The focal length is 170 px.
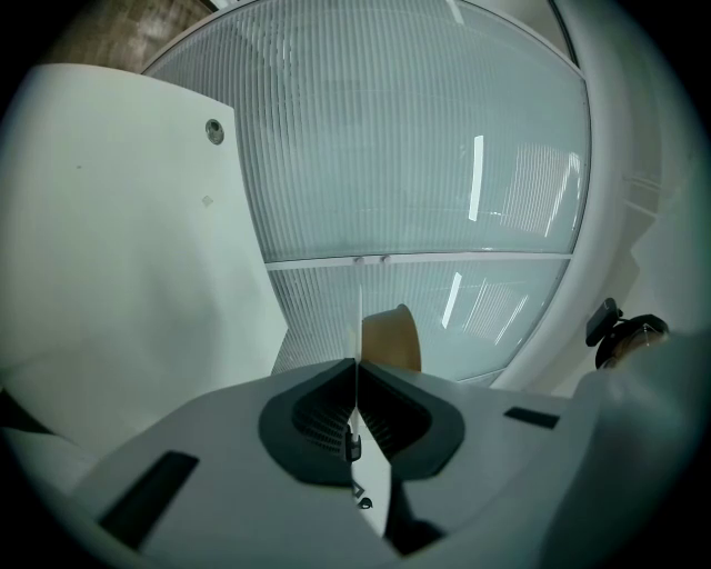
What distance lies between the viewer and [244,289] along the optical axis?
0.419 meters

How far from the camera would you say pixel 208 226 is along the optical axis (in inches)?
11.15

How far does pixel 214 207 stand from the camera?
29.6cm

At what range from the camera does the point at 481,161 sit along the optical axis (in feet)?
1.404

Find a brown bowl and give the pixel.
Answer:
(390,338)

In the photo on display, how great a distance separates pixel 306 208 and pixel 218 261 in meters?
0.320

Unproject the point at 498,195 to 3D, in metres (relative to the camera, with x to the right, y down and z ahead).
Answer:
(0.542, -0.333, 0.484)

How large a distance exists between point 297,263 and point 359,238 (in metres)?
0.242

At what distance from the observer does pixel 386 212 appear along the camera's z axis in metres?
0.536

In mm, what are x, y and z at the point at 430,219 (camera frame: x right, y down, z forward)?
(263, -223, 548)

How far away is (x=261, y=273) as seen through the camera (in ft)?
1.671

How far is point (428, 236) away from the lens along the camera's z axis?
1.905 ft

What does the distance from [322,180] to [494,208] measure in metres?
0.648

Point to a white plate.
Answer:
(360, 335)

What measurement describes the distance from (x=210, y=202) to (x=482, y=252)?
897 millimetres

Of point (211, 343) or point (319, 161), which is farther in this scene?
point (319, 161)

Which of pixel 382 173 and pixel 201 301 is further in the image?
pixel 382 173

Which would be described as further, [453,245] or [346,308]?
[346,308]

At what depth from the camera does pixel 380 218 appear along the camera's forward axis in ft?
1.791
